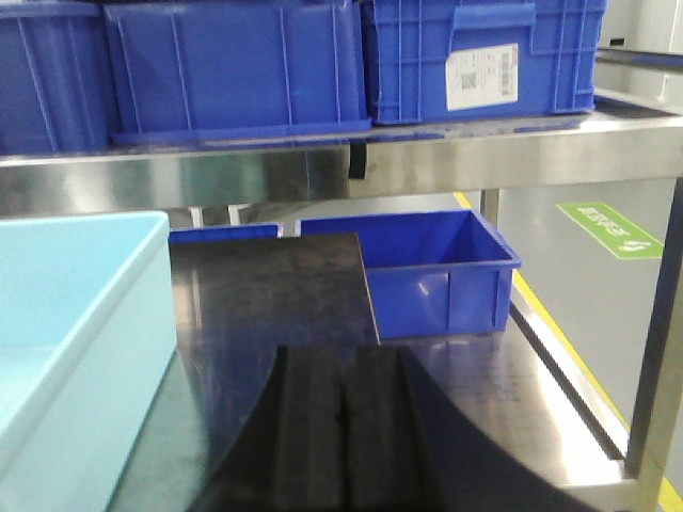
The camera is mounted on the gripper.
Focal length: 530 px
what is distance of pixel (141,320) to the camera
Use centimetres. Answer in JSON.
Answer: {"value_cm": 31.9}
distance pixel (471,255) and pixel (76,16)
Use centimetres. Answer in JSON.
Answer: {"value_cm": 100.1}
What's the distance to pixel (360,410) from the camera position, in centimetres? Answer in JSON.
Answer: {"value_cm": 9.4}
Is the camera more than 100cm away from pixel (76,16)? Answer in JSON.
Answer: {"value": false}
